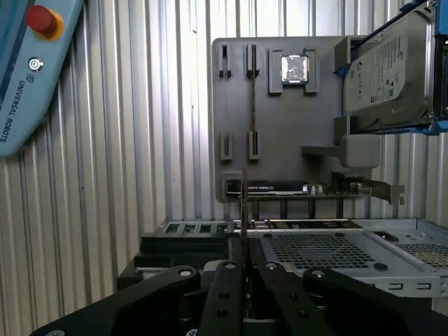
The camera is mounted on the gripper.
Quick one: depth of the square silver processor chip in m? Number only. 0.346
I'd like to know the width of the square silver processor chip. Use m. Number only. 0.033
